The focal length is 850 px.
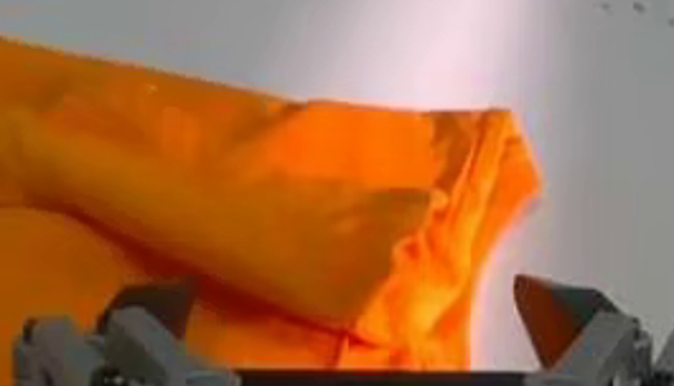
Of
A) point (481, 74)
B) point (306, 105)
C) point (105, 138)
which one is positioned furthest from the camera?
point (481, 74)

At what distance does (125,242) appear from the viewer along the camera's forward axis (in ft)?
0.99

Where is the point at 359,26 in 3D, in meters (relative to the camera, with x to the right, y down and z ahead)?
(0.012, -0.086, 0.430)

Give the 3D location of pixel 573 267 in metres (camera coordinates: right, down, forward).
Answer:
(0.093, 0.029, 0.339)

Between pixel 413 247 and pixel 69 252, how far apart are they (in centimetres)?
12.0

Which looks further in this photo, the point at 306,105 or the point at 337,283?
the point at 306,105

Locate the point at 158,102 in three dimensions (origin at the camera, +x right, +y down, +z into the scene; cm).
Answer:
(-7.2, -3.7, 33.8)

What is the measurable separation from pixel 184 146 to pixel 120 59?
0.07 m

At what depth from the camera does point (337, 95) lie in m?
0.39

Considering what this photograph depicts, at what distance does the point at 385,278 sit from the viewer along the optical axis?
0.29 m

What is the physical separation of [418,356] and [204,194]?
0.10 m

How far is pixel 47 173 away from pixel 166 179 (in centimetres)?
4.2

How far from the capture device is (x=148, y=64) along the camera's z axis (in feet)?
1.24

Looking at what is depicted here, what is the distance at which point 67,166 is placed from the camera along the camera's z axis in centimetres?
30.1

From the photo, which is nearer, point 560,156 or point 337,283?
point 337,283

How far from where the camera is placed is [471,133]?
36.4 centimetres

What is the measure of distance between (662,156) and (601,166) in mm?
36

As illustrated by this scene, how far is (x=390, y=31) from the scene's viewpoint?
431 millimetres

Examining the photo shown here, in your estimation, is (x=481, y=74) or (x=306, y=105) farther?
(x=481, y=74)

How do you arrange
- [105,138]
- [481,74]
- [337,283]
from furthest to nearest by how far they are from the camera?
1. [481,74]
2. [105,138]
3. [337,283]

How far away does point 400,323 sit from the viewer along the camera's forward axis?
0.965ft

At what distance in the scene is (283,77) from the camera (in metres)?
0.39

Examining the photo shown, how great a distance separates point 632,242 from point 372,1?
0.608ft
